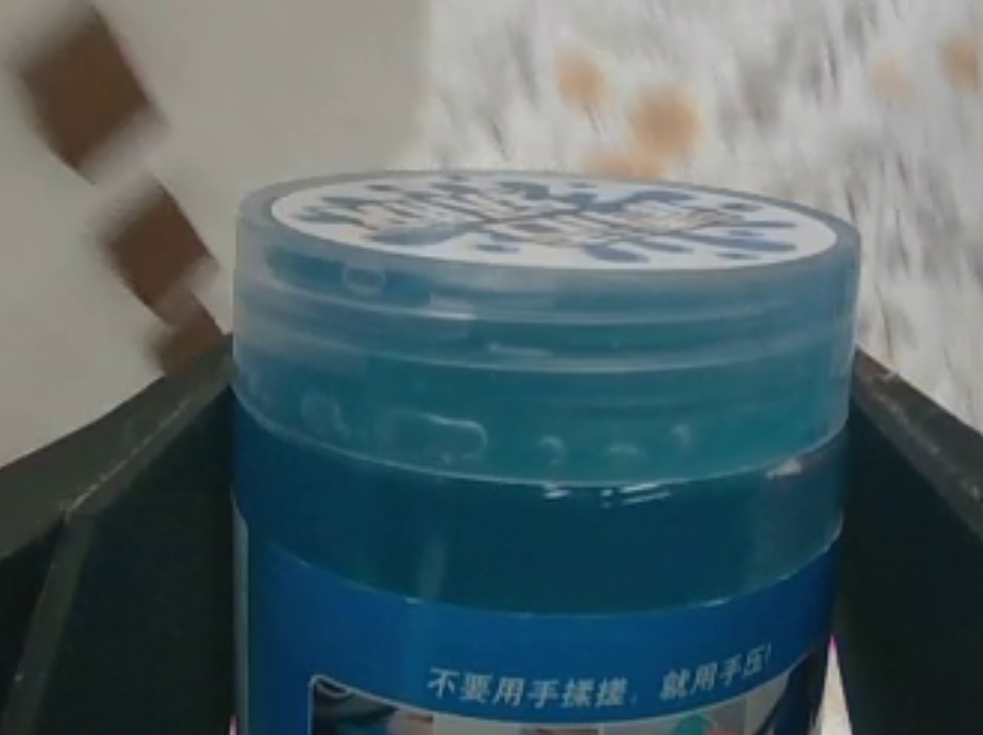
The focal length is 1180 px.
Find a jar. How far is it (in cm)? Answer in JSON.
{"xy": [545, 401], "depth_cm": 9.2}
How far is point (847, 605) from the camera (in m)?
0.120
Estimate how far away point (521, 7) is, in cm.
50.0
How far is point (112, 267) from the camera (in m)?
0.296
